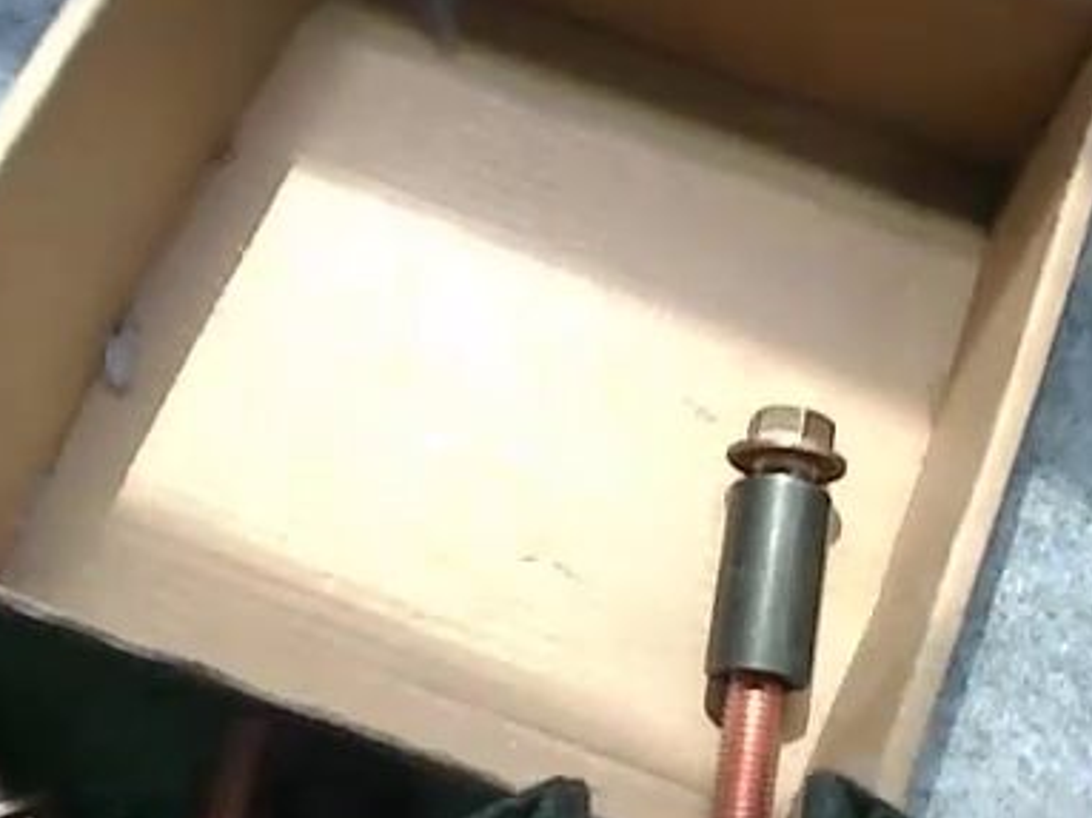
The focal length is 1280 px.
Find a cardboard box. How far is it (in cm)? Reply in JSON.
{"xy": [446, 200], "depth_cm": 24.2}
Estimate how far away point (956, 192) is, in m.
0.25
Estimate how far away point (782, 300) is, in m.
0.24
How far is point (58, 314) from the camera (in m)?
0.21
